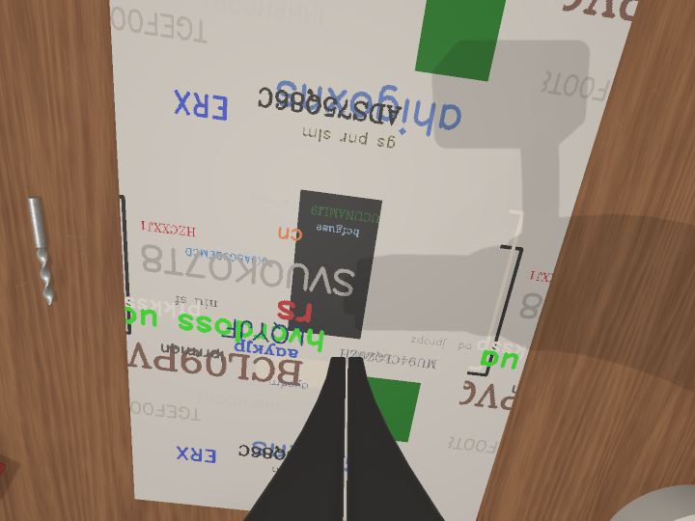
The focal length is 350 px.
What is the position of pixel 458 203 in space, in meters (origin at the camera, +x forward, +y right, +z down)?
(0.165, 0.052, -0.027)

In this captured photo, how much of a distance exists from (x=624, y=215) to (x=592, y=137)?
41mm

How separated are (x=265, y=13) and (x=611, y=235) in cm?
18.4

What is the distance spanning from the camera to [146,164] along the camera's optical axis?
160 mm

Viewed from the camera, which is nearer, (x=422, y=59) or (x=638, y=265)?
(x=422, y=59)

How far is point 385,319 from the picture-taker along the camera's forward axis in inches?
7.16

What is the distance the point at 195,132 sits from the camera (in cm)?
15.7

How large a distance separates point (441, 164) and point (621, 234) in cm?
9.4

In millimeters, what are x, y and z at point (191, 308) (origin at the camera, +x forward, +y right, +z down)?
(181, -79, 24)

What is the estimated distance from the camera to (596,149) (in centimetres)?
15.8

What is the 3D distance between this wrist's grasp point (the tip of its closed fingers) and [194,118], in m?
0.124

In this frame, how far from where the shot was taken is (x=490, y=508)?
0.716 ft

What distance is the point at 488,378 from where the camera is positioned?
0.192m

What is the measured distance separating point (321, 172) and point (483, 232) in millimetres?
81

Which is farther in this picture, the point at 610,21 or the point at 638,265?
the point at 638,265

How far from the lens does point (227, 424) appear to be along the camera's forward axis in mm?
201

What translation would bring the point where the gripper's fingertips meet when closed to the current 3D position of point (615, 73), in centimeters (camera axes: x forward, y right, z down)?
(1.9, 11.3, -11.8)

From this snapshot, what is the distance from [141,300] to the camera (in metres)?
0.179

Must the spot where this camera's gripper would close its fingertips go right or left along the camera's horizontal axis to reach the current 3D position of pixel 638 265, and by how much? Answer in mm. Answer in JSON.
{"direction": "right", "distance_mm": 143}

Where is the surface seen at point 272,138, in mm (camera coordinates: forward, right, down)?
(157, -33, -54)

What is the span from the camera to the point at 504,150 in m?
0.158

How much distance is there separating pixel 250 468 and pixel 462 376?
13.5 centimetres

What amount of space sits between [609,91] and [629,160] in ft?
0.106
